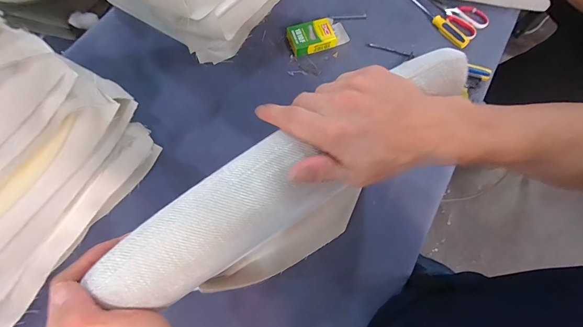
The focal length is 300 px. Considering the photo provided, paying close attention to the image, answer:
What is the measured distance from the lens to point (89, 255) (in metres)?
0.241

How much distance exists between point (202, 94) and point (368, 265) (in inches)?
22.19

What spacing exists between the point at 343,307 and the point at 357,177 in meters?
0.405

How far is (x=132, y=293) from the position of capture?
219 millimetres

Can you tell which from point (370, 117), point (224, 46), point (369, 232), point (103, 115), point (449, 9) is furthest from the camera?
point (449, 9)

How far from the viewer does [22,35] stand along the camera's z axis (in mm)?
320

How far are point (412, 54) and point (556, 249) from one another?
1.238m

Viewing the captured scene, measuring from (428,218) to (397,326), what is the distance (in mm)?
284

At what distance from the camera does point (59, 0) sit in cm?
84.0

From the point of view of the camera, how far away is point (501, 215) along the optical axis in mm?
1406

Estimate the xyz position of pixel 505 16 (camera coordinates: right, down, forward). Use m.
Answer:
(0.597, -0.412, 0.826)

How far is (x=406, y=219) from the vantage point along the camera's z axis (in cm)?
63.2

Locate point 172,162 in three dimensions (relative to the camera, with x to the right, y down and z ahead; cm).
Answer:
(-26.9, -0.2, 67.1)

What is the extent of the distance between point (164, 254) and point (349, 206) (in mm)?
443

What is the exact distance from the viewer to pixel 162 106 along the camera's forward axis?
0.738 meters

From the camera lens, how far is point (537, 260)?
4.511ft

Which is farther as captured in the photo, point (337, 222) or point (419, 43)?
point (419, 43)

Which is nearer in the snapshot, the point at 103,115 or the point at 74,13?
the point at 103,115

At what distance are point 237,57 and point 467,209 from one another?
1.221m

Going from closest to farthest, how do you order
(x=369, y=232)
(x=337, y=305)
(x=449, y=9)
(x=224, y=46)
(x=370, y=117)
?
(x=370, y=117) → (x=337, y=305) → (x=369, y=232) → (x=224, y=46) → (x=449, y=9)

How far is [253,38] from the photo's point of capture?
80.9 cm

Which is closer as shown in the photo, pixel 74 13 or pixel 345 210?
pixel 345 210

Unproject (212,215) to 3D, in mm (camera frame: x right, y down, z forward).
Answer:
(-60, 40, 225)
